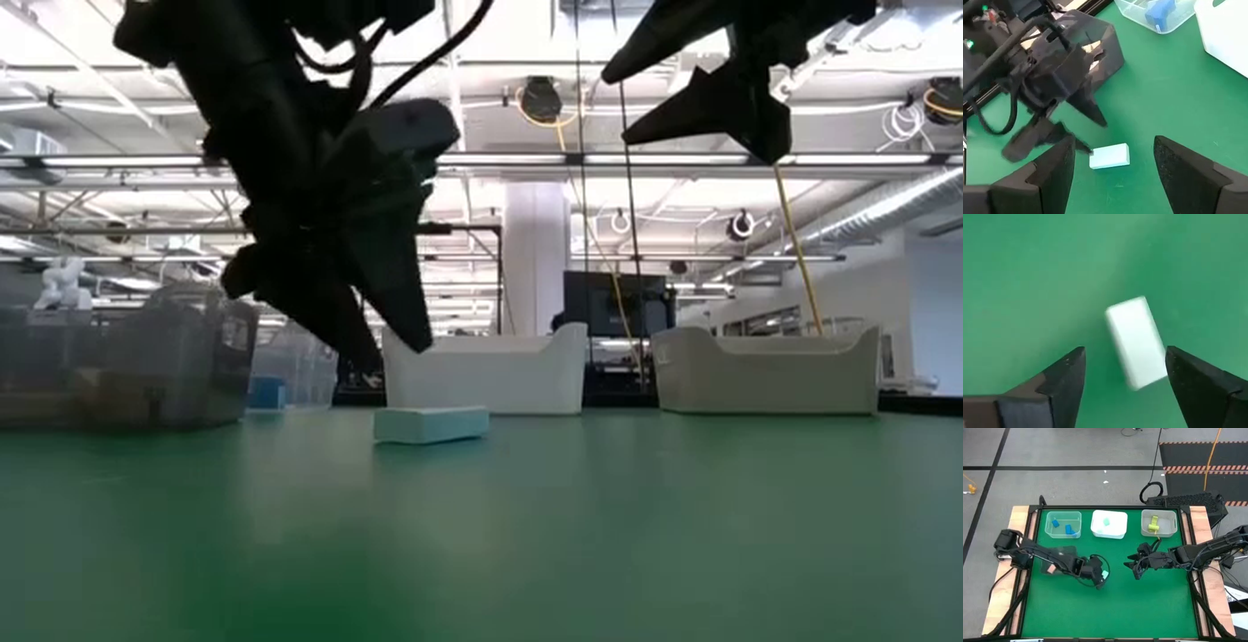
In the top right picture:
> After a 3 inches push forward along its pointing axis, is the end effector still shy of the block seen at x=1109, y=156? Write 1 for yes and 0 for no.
1
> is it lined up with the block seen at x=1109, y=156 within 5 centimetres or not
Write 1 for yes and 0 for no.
0
